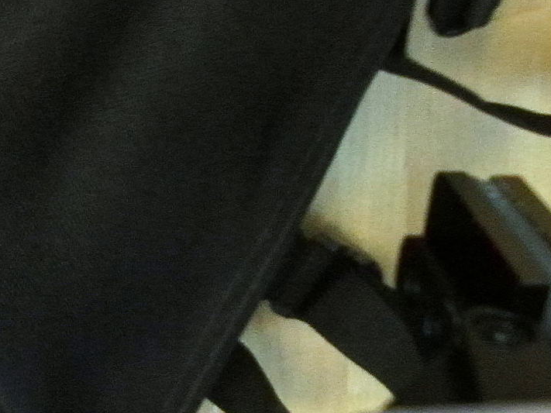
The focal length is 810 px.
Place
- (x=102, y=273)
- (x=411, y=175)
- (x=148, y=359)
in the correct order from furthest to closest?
(x=411, y=175)
(x=148, y=359)
(x=102, y=273)

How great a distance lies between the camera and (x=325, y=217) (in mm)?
302

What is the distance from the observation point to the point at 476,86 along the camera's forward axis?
0.307m

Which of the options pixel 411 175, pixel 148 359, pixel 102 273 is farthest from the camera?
pixel 411 175

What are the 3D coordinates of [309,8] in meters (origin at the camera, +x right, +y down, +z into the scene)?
(0.007, -0.043, 0.180)

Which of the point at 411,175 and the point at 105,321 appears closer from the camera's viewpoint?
the point at 105,321

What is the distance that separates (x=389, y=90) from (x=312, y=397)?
0.130m

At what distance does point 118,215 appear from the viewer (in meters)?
0.176

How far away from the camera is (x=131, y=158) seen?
0.171 metres

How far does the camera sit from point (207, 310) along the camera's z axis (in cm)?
20.5

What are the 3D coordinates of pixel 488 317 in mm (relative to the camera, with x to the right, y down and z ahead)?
(32, 17, 131)

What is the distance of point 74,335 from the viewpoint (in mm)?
184

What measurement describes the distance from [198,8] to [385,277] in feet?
0.609

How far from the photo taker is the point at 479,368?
0.382 feet

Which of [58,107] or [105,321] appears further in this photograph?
[105,321]

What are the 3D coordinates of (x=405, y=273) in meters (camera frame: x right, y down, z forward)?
(0.025, 0.013, 0.165)

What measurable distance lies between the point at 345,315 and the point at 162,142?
0.139 m

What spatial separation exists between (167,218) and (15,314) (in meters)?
0.040

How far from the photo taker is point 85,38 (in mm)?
156

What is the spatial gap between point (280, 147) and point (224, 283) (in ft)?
0.122

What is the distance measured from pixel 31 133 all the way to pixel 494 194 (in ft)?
0.296

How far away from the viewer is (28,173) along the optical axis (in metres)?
0.160

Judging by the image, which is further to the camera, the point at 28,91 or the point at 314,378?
the point at 314,378
